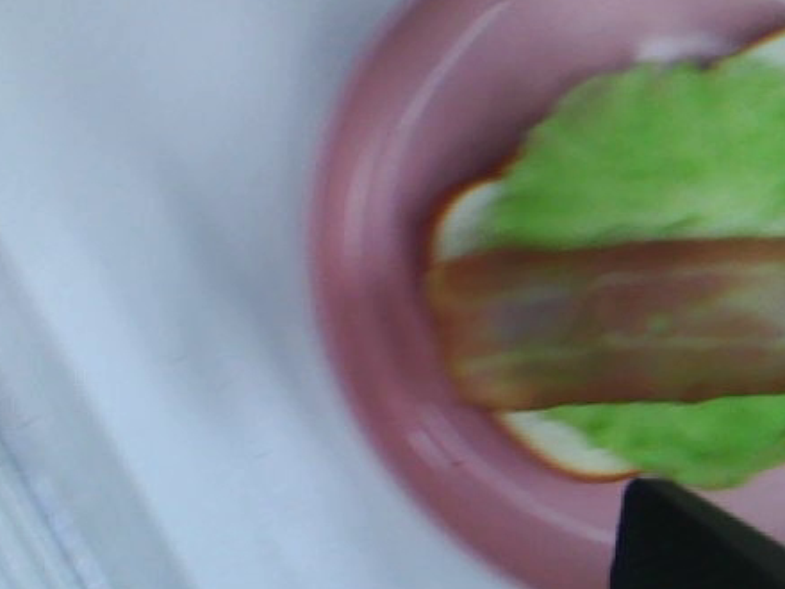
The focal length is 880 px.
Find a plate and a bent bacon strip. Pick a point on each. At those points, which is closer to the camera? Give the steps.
Plate: pixel (536, 11), depth ≈ 25.7 cm
Bent bacon strip: pixel (687, 320), depth ≈ 23.1 cm
Depths: 23.1 < 25.7
Closer: bent bacon strip
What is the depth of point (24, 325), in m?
0.285
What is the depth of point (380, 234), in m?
0.263
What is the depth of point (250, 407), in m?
0.279
